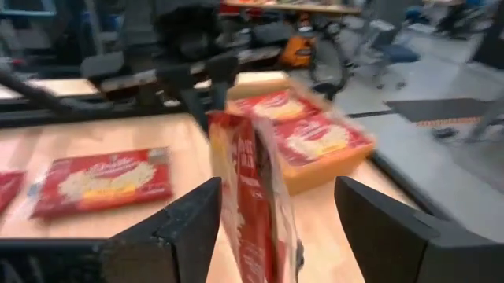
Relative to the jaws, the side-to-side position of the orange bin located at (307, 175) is 6 cm right.
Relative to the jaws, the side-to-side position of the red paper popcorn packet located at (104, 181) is 21 cm left.
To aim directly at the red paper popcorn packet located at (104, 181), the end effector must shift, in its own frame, down.
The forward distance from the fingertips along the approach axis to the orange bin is 22 cm.
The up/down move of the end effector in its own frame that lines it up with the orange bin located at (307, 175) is 11 cm down.
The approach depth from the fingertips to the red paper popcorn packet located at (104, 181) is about 20 cm.
